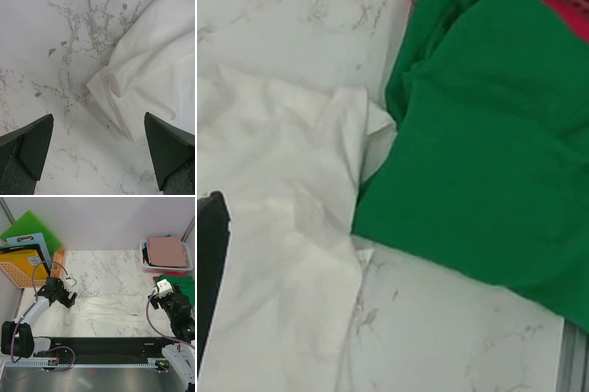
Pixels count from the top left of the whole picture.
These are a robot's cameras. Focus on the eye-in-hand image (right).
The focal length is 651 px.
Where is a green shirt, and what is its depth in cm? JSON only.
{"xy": [528, 146], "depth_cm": 42.3}
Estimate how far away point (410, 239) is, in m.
0.398
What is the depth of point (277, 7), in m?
0.429
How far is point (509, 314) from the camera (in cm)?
44.1
